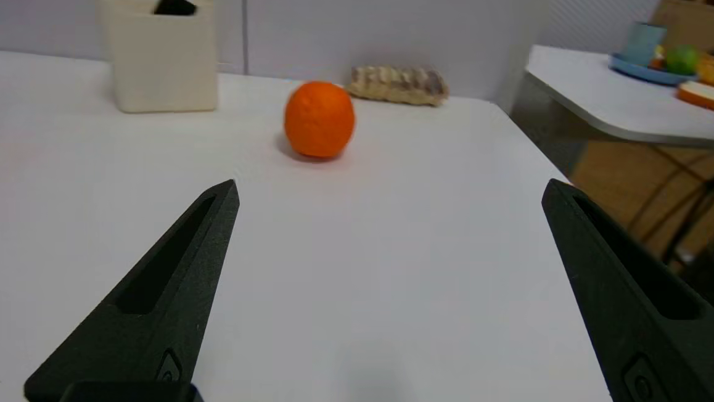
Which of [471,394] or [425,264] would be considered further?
[425,264]

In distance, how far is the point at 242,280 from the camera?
0.271 m

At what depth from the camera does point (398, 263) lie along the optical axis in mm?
304

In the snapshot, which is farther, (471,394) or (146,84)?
(146,84)

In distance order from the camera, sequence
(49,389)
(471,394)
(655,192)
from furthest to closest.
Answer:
(655,192)
(471,394)
(49,389)

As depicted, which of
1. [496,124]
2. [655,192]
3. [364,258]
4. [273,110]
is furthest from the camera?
[655,192]

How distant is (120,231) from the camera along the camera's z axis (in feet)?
0.976

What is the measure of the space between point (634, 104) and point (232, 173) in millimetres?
751

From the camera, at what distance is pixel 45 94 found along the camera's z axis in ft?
1.569

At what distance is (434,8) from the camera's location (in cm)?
58.4

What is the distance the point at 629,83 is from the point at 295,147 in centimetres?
83.2

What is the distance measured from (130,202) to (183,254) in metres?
0.279

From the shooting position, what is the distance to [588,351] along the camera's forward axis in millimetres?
256

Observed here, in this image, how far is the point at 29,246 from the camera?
0.897 ft

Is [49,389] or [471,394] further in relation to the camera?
[471,394]

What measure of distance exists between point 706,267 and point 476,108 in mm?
1066

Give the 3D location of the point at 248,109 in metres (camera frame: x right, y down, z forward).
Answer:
(-0.139, -0.117, 0.512)

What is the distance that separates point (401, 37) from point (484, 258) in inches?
16.05

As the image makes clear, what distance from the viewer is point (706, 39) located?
3.653ft

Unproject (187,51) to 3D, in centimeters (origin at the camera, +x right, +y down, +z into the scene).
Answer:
(-18.9, -16.6, 44.4)

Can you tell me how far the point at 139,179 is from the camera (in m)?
0.356

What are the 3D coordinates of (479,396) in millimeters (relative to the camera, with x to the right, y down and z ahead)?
(68, 109, 220)

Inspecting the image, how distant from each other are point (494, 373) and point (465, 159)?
0.278m
